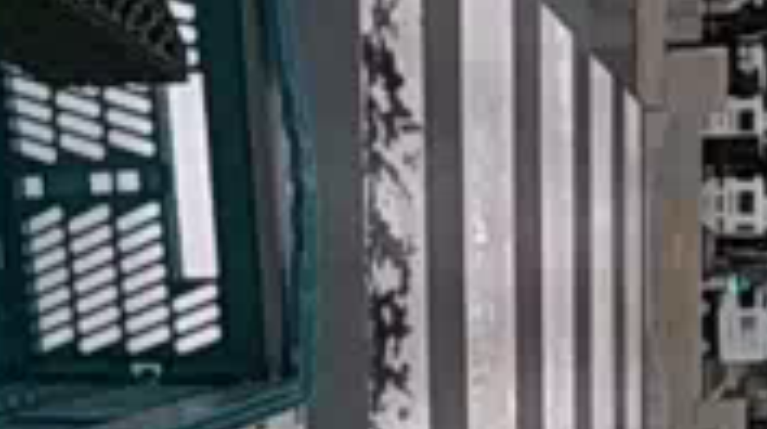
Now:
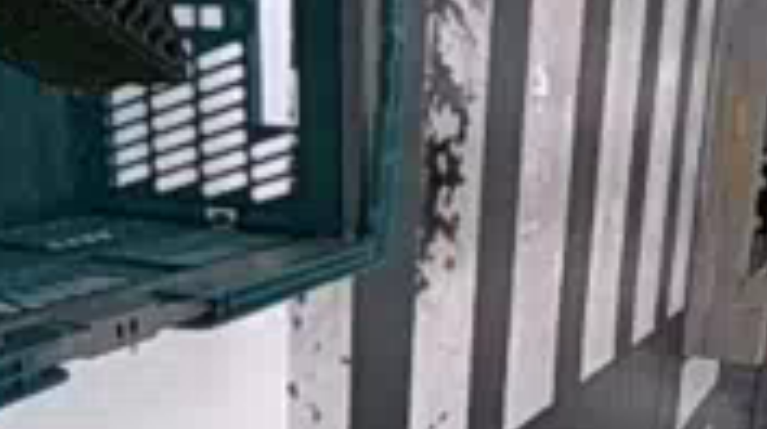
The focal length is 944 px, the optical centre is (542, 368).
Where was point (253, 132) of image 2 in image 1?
[174, 286]
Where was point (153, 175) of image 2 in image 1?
[77, 337]
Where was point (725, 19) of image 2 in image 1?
[650, 158]
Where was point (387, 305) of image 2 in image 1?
out of view
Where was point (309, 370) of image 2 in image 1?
out of view
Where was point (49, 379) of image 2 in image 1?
out of view
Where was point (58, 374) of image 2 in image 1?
out of view
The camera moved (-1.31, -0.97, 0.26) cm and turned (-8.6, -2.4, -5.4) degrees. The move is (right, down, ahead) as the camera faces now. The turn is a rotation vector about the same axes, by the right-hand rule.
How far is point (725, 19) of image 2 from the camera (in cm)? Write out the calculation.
Same point in image 1: (650, 158)
Lens distortion: small
Corrected for the turn = (650, 158) rotated by (8.6, 2.4, 5.4) degrees = (723, 15)
Disparity in y = 15 − 19 = -4 px, too small to triangulate
Depth ≈ 624.1 cm
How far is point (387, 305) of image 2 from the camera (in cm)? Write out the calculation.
Same point in image 1: out of view, so can't triangulate
Depth ≈ 236.3 cm
